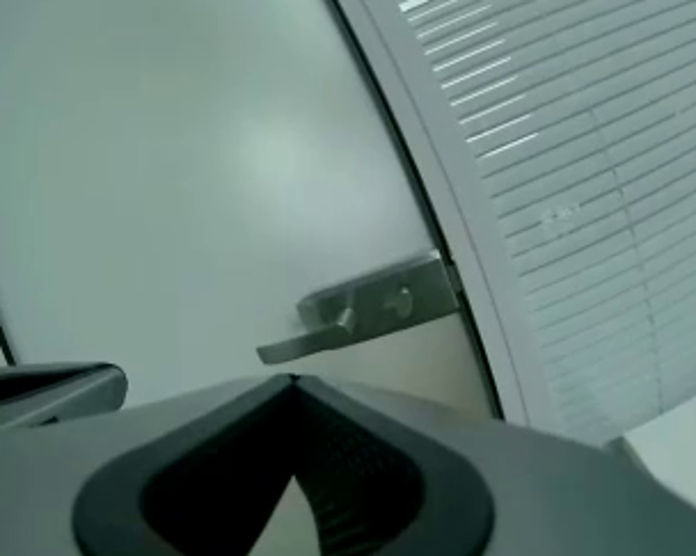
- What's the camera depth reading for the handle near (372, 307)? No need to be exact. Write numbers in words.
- thirty-eight centimetres
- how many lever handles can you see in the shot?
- just one
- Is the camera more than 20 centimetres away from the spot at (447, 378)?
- yes
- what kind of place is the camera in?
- indoors, facing a door
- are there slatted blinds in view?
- yes, on the right
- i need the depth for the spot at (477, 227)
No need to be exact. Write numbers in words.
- thirty-three centimetres
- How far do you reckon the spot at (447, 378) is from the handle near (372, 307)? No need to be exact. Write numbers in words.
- thirteen centimetres
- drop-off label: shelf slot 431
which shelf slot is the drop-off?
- The drop-off is shelf slot 431.
